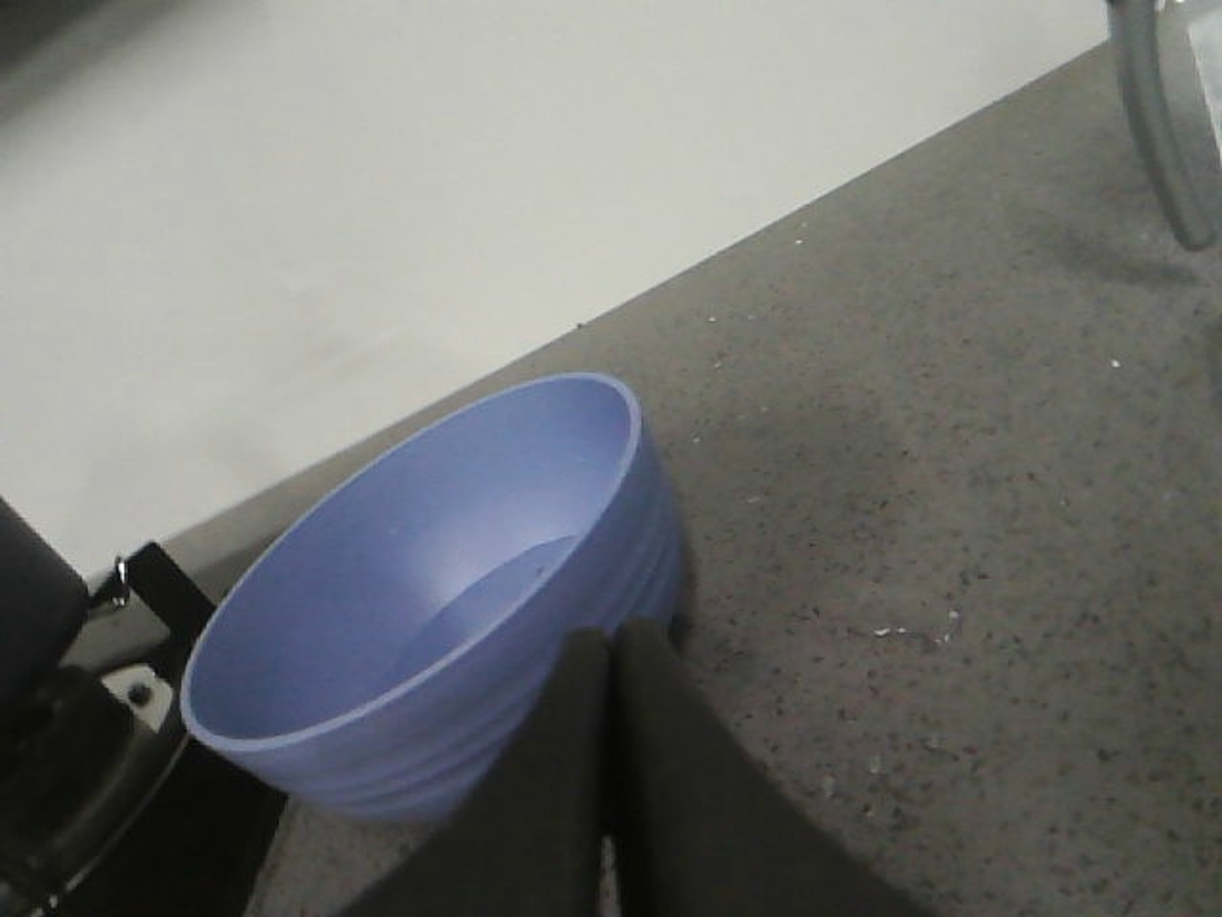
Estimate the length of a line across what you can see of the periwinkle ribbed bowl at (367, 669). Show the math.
Real size ~ 12.6 cm
Edges: (252, 772), (645, 426)
Size in pixels = sqrt((645 - 252)**2 + (772 - 426)**2) = 524 px
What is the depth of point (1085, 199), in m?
0.385
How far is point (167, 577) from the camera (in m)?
0.426
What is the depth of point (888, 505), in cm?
29.0
